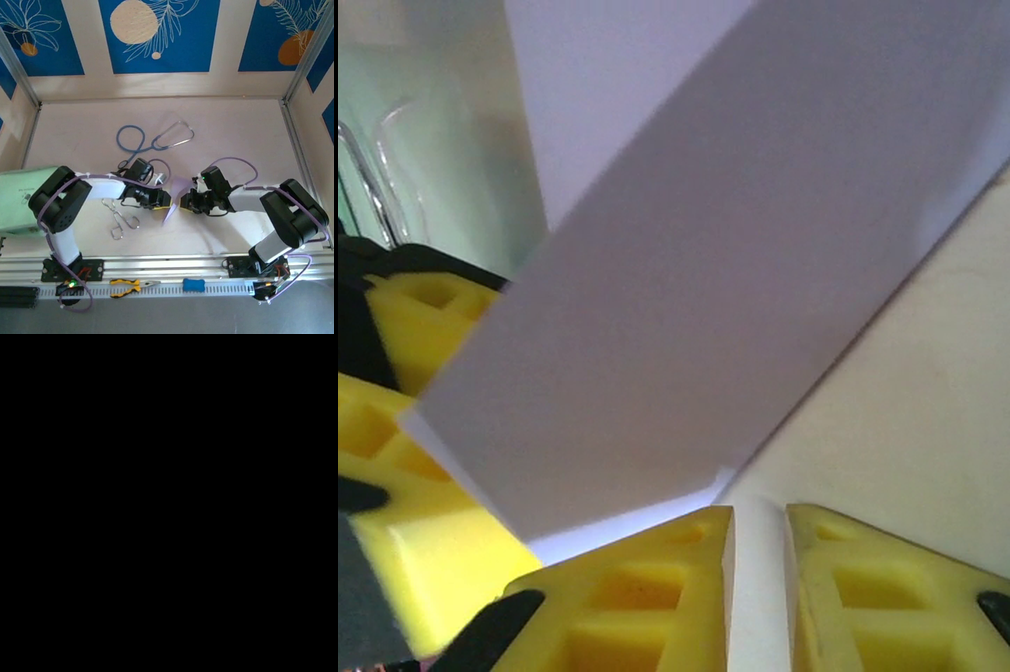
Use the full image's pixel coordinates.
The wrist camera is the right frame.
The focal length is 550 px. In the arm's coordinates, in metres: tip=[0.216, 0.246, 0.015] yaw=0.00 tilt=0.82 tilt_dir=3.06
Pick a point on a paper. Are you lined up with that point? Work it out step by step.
Paper: pixel (729, 280)
Spot straight below the gripper: (782, 518)
Offset right in the image ~ 0.005 m (as if seen from straight overhead; perspective puts the point's pixel left of the landing spot)
Offset up in the image ~ 0.048 m
Image right, in the arm's axes = (cos(yaw), sin(yaw)) = (cos(0.00), sin(0.00)) = (1.000, 0.000)
Image up, in the arm's axes = (-sin(yaw), cos(yaw)) = (0.000, 1.000)
Move = offset right * image right + offset up * image up = 0.005 * (1.000, 0.000) + 0.048 * (0.000, 1.000) = (0.005, 0.048) m
New position = tip + move = (0.216, 0.246) + (0.005, 0.048) = (0.221, 0.294) m
Length of the move = sqrt(0.005**2 + 0.048**2) = 0.048 m
Lined up (within 0.02 m)? 0.048 >= 0.02, so no
